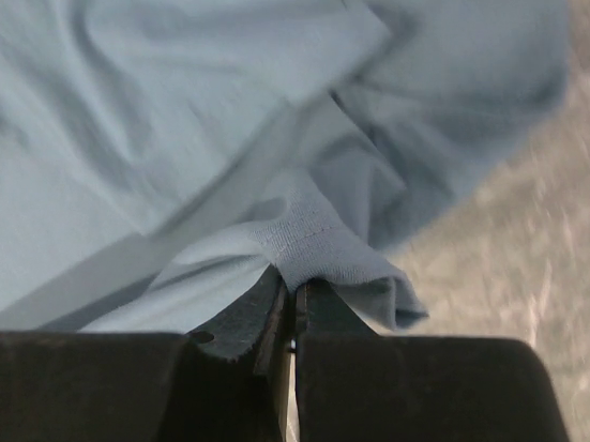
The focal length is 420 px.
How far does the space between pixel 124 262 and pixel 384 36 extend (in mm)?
198

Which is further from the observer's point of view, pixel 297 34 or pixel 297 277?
pixel 297 34

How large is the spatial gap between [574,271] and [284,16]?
0.193 metres

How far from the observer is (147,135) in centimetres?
22.8

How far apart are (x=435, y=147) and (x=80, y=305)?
24.4 centimetres

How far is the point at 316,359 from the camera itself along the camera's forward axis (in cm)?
3.3

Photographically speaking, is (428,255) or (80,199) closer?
(428,255)

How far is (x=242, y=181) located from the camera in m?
0.228

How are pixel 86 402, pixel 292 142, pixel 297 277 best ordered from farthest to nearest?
pixel 292 142
pixel 297 277
pixel 86 402

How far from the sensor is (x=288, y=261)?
127mm

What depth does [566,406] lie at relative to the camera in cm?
24.4

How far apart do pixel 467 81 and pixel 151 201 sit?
0.585 ft

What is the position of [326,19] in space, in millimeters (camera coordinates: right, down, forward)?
(14, -92, 188)

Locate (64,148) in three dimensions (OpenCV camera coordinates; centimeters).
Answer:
(-13.0, -4.1, 24.1)

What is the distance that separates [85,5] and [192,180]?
0.328 feet

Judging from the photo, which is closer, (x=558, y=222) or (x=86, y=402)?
(x=86, y=402)

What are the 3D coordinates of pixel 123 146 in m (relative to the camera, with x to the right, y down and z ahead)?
(-0.094, -0.041, 0.233)

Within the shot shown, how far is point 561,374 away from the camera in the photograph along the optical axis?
0.775 feet

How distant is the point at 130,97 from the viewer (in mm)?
222

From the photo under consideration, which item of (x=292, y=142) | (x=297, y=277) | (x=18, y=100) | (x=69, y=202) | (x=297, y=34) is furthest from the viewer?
(x=69, y=202)

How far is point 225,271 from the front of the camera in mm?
177

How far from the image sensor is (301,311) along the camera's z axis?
0.090 meters

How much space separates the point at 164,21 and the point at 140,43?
17 millimetres
